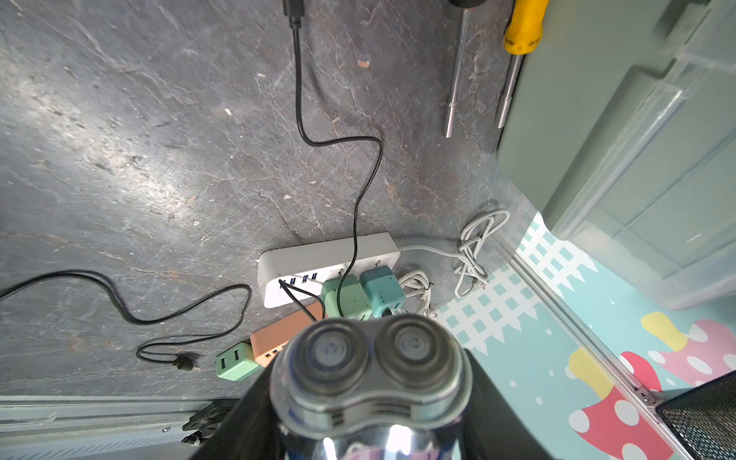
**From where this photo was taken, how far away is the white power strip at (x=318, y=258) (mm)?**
261 millimeters

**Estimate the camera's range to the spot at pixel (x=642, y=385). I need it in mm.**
620 millimeters

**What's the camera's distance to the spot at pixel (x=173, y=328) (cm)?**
25.5 centimeters

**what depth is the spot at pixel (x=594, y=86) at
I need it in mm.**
180 millimeters

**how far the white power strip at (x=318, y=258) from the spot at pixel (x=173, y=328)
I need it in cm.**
15.8 centimeters

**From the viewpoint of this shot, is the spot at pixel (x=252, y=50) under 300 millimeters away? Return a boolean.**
True

